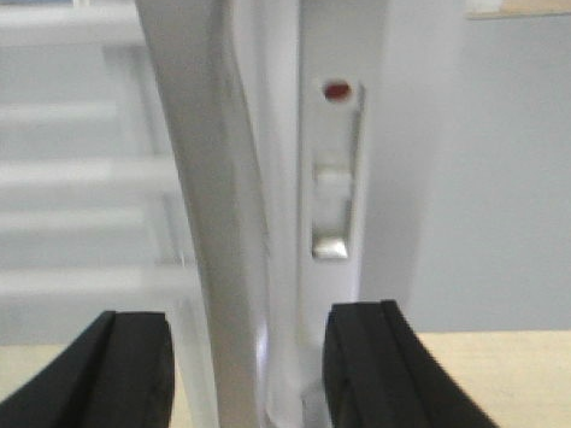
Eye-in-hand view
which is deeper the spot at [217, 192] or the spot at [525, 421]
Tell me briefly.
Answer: The spot at [525, 421].
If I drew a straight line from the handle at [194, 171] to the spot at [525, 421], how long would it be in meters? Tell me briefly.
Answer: ~1.076 metres
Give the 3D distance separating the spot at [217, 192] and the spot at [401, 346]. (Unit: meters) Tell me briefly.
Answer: Around 0.109 metres.
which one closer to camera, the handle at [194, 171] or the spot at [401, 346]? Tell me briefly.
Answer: the spot at [401, 346]
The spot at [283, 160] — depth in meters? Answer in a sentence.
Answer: I'd estimate 0.229 metres.
